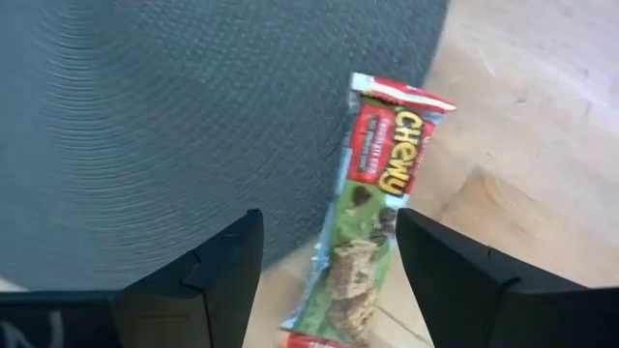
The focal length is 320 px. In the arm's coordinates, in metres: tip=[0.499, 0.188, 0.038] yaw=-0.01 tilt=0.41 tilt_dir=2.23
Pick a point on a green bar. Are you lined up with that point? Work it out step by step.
Green bar: at (372, 222)
Where the gripper would land: (345, 216)
Error right in the picture ≈ 0.010 m
Error up in the picture ≈ -0.003 m
Picture right, in the arm's axes = (cos(yaw), sin(yaw)) = (cos(-0.01), sin(-0.01)) = (1.000, -0.010)
Picture up, in the arm's axes = (-sin(yaw), cos(yaw)) = (0.010, 1.000)
Move = error right * picture right + error up * picture up = 0.010 * (1.000, -0.010) + (-0.003) * (0.010, 1.000) = (0.010, -0.003) m
Target = tip + move = (0.499, 0.188) + (0.010, -0.003) = (0.509, 0.185) m
Length of the move = sqrt(0.010^2 + (-0.003)^2) = 0.010 m
Lined up (within 0.02 m)? 0.010 < 0.02, so yes
